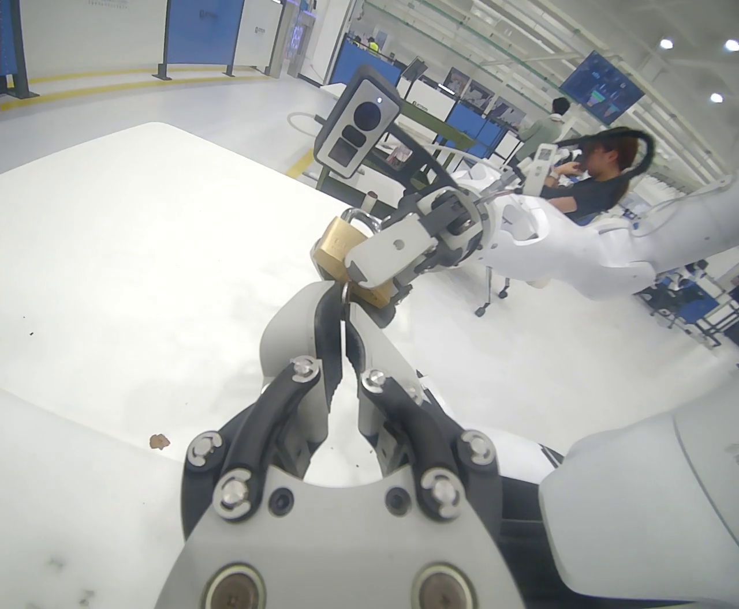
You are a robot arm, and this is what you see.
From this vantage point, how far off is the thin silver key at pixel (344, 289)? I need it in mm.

roughly 140 millimetres

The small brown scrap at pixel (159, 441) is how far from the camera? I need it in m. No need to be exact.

roughly 0.20 metres

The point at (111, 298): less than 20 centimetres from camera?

nope

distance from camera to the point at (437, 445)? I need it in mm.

roughly 71 millimetres

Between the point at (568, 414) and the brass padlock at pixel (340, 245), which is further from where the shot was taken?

the point at (568, 414)

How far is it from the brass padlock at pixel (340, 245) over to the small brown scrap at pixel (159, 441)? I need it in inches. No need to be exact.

roughly 8 inches

